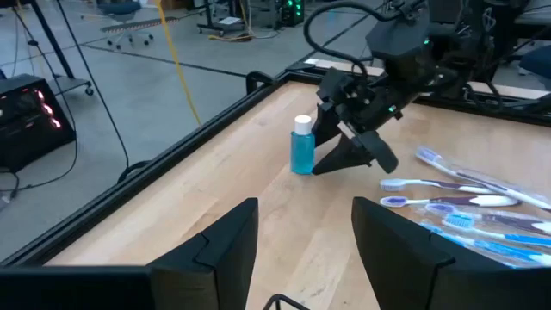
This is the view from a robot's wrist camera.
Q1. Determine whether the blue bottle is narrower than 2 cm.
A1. No.

